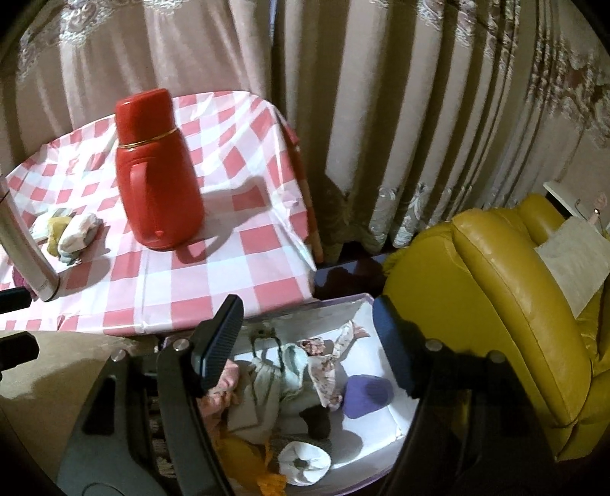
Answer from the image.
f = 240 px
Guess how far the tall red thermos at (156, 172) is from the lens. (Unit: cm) 23.8
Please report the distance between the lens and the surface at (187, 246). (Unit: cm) 32.5
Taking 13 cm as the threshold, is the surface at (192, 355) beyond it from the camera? no
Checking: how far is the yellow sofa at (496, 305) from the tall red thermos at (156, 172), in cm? 60.8
